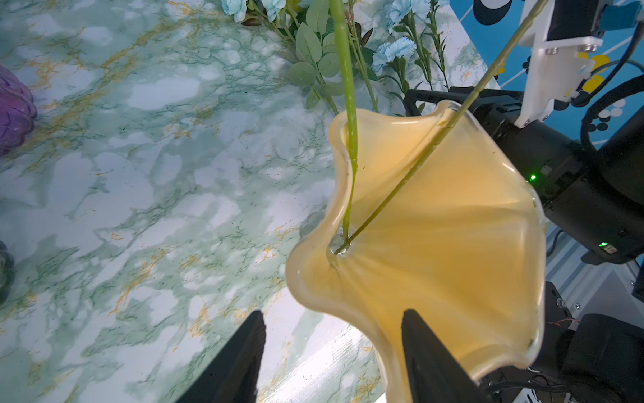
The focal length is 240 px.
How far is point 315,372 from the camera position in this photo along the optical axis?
1.014 feet

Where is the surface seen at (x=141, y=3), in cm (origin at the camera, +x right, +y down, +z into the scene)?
(-25.1, -25.8, 32.8)

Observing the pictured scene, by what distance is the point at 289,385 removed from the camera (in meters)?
0.300

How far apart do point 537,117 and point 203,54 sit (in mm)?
402

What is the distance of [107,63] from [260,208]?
0.854 feet

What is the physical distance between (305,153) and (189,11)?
256 millimetres

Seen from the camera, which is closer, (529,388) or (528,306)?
(528,306)

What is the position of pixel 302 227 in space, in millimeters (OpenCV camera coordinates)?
(-25, 32, 333)

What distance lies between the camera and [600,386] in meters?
0.245

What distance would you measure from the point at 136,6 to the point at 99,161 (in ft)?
0.689

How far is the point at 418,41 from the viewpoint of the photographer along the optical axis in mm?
394

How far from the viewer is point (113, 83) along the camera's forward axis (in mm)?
305

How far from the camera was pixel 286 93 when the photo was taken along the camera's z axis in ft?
1.174

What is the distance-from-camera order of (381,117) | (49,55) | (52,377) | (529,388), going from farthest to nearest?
(529,388)
(49,55)
(52,377)
(381,117)

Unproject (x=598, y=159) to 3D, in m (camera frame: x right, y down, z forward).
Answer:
(0.194, -0.027, 0.160)

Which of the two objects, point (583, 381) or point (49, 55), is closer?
point (583, 381)

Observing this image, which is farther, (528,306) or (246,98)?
(246,98)

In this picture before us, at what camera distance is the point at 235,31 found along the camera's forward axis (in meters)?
0.354

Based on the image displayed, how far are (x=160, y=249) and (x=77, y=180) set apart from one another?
0.118 metres

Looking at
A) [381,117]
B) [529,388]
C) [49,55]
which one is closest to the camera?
[381,117]

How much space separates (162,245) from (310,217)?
18.0cm

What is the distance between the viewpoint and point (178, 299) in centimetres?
28.8

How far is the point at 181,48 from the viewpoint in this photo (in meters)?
0.332
